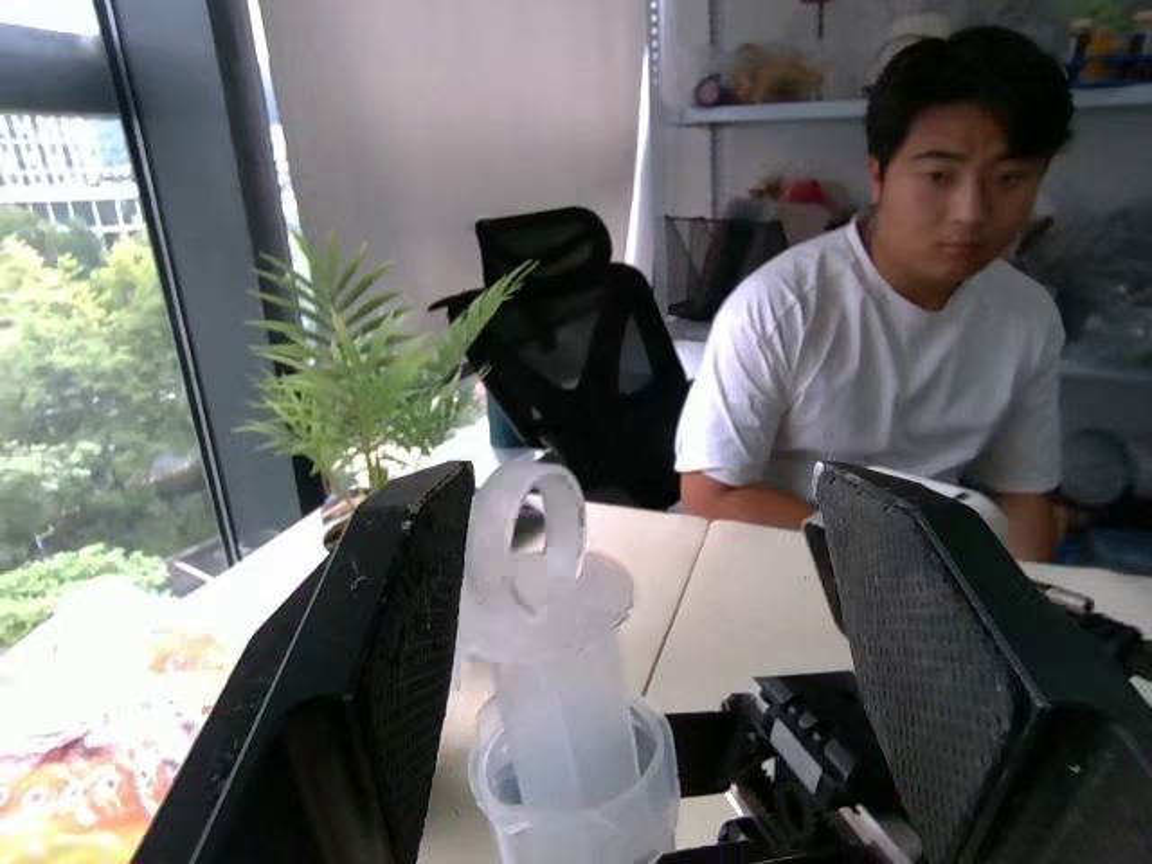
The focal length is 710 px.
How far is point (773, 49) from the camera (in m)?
1.447
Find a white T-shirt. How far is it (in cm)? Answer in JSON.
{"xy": [825, 368], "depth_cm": 89.5}
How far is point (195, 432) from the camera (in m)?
1.096
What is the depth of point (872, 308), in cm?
88.8
